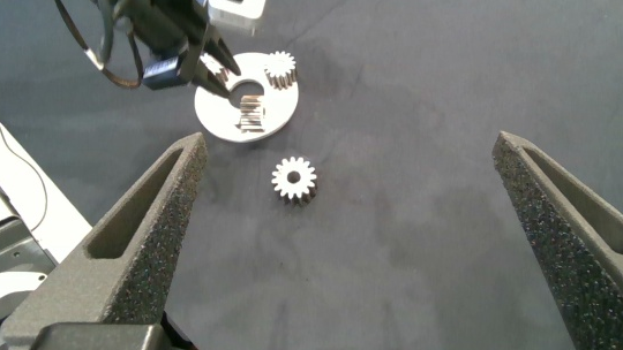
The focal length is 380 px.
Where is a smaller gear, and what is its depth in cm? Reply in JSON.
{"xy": [295, 184], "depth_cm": 43.1}
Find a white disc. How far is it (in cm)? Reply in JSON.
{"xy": [219, 115], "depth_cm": 48.4}
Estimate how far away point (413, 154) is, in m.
0.453
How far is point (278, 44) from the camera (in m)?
0.535
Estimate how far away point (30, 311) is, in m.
0.068
